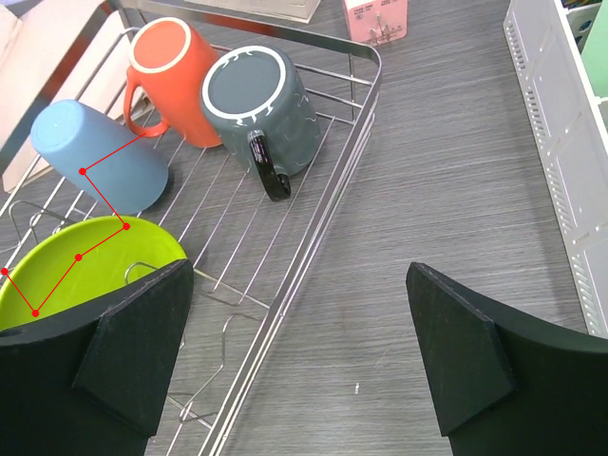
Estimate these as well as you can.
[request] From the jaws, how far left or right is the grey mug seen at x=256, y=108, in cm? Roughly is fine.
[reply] left 3
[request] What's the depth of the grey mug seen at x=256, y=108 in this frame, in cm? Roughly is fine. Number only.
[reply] 28
